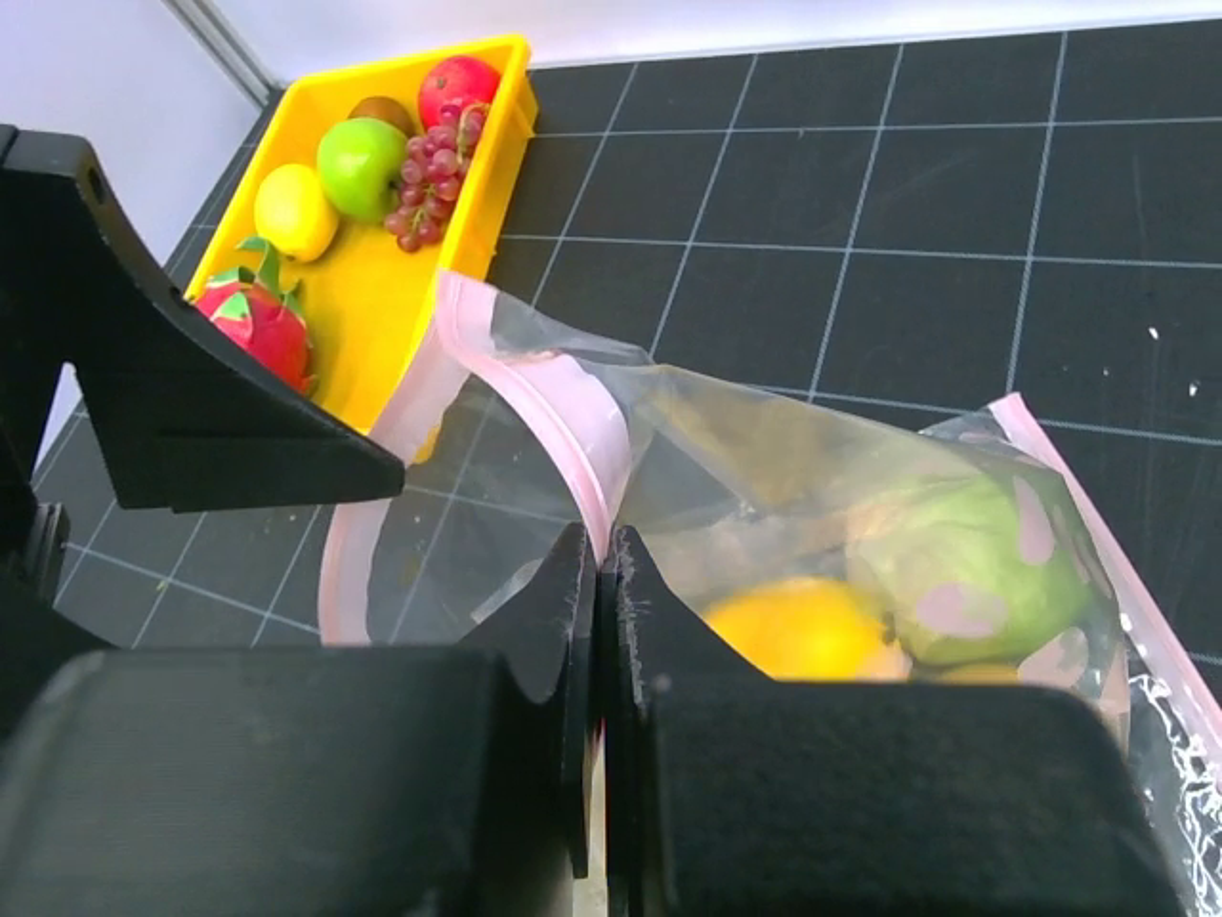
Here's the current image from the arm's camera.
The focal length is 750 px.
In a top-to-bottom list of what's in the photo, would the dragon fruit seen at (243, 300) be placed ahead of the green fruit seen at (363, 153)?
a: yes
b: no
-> b: no
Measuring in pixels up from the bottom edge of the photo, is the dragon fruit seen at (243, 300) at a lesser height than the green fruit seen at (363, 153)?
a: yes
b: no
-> a: yes
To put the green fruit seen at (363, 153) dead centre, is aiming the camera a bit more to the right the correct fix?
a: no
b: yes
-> a: no
